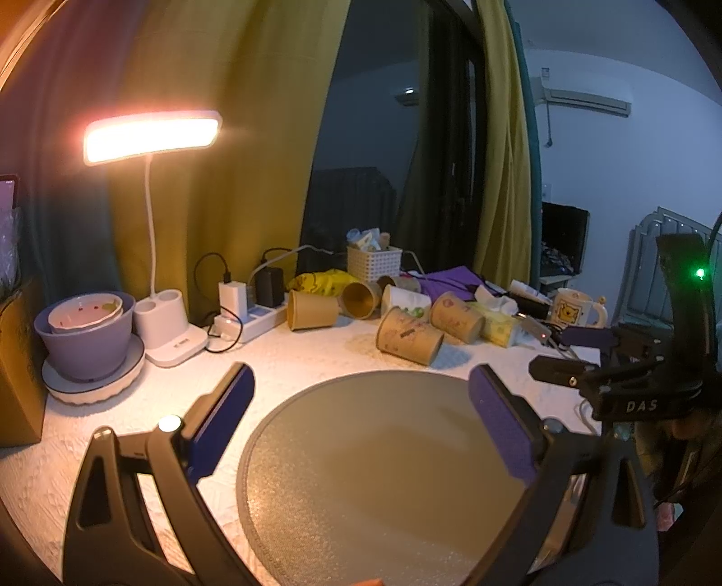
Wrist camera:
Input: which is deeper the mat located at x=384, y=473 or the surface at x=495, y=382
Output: The mat located at x=384, y=473 is further away.
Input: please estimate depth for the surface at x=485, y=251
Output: 1108 mm from the camera.
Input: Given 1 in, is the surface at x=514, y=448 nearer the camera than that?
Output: no
